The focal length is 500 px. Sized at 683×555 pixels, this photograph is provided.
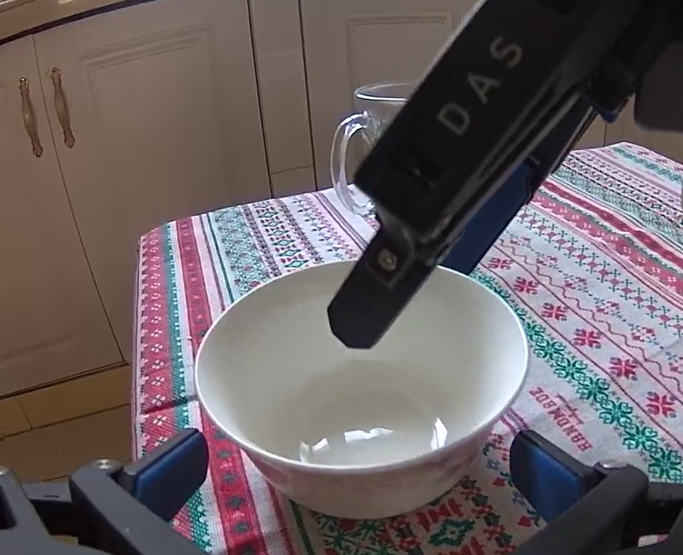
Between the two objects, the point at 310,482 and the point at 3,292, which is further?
the point at 3,292

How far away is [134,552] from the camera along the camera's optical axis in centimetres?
6.4

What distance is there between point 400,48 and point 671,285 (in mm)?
754

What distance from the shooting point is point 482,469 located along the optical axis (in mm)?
175

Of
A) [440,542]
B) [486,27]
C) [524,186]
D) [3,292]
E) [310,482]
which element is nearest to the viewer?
[486,27]

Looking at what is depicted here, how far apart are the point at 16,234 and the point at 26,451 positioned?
480 mm

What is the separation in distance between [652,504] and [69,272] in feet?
3.175

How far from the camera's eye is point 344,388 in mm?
207

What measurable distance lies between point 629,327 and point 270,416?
0.632 feet

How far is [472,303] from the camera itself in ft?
0.612

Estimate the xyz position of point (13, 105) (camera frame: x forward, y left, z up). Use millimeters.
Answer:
(681, 555, 302)

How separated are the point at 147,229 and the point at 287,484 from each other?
2.709 ft

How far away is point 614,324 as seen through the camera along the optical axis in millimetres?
243

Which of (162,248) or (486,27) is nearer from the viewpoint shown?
(486,27)

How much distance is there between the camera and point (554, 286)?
0.282m

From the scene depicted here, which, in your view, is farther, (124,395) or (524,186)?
(124,395)

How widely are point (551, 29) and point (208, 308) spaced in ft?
0.845

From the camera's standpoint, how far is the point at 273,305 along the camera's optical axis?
0.199 meters

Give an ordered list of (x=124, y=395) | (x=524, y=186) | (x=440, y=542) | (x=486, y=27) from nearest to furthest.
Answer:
(x=486, y=27)
(x=440, y=542)
(x=524, y=186)
(x=124, y=395)

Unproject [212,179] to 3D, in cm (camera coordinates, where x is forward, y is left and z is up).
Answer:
(87.8, 23.2, 17.9)

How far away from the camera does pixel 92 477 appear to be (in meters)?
0.088

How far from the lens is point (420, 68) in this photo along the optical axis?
90.9 centimetres

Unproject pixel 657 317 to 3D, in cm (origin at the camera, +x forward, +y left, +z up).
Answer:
(24.3, -17.8, -2.0)
